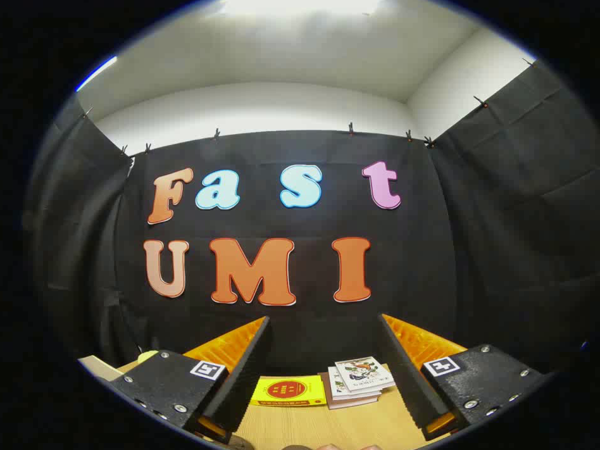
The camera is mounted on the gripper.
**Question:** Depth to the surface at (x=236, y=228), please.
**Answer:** 33.9 inches

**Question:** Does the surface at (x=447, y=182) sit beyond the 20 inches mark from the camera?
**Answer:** yes

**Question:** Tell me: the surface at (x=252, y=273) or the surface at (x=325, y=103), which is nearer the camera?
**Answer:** the surface at (x=252, y=273)

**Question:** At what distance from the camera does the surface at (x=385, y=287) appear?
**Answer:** 30.6 inches

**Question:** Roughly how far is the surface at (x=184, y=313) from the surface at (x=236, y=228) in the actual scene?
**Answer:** 19.7 inches

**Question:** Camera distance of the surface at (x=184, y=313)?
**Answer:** 28.9 inches

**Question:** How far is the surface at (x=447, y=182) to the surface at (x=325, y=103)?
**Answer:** 51.0 inches

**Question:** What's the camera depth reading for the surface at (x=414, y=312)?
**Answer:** 29.1 inches

